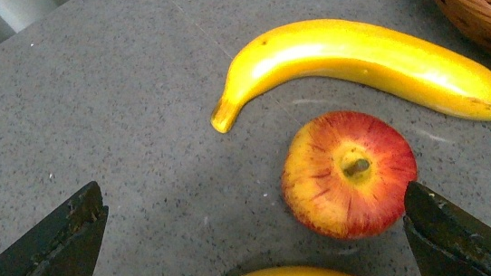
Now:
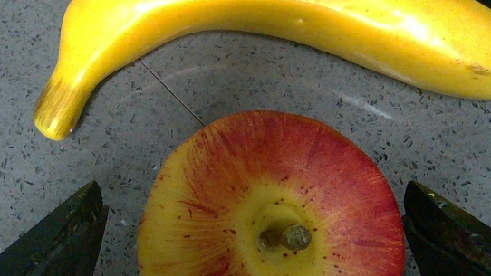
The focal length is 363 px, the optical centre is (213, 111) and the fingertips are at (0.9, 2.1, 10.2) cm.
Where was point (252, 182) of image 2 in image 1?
[341, 139]
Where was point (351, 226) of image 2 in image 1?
[389, 161]
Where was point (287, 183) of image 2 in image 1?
[358, 140]
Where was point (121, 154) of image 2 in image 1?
[256, 144]
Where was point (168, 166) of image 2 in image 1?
[300, 131]
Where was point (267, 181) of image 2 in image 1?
[348, 139]
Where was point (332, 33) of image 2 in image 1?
[385, 79]
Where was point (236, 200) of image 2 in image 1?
[334, 146]
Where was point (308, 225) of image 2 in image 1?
[368, 160]
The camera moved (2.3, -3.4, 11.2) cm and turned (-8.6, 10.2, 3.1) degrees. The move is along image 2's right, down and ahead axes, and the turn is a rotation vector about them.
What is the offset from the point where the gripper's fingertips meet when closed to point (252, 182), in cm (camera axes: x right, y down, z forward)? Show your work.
In image 1: (341, 139)
Lens distortion: small
Corrected for the turn = (341, 139) rotated by (8.6, -10.2, -3.1) degrees = (272, 79)
Parallax in y = 79 - 182 = -103 px
Pixels from centre = 79 - 111 = -32 px
Depth = (focal length * move down - pixels from centre * move ahead) / parallax = (363 * (-3.4) - (-32) * 11.2) / (-103) = (-1234.2 - (-358.4)) / (-103) = -875.8 / (-103) = 8.5 cm
Right of the camera = (x - centre x) * depth / focal length = (252 - 213) * 8.5 / 363 = 0.9 cm
Down from the camera = (y - centre y) * depth / focal length = (182 - 111) * 8.5 / 363 = 1.7 cm
From the fingertips = (right, down, depth) - fingertips = (0.9, 1.7, 8.5) - (0.9, 2.1, 10.2) = (0.0, -0.4, -1.7) cm
Would closing now pinch that exact spot? maybe
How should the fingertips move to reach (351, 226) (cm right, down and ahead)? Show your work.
In image 1: (389, 161)
Lens distortion: small
Corrected for the turn = (389, 161) rotated by (8.6, -10.2, -3.1) degrees = (315, 97)
Parallax in y = 97 - 226 = -129 px
Pixels from centre = 97 - 111 = -14 px
Depth = (focal length * move down - pixels from centre * move ahead) / parallax = (363 * (-3.4) - (-14) * 11.2) / (-129) = (-1234.2 - (-156.8)) / (-129) = -1077.4 / (-129) = 8.4 cm
Right of the camera = (x - centre x) * depth / focal length = (351 - 213) * 8.4 / 363 = 3.2 cm
Down from the camera = (y - centre y) * depth / focal length = (226 - 111) * 8.4 / 363 = 2.7 cm
From the fingertips = (right, down, depth) - fingertips = (3.2, 2.7, 8.4) - (0.9, 2.1, 10.2) = (2.3, 0.6, -1.8) cm
Would closing now pinch that exact spot? maybe
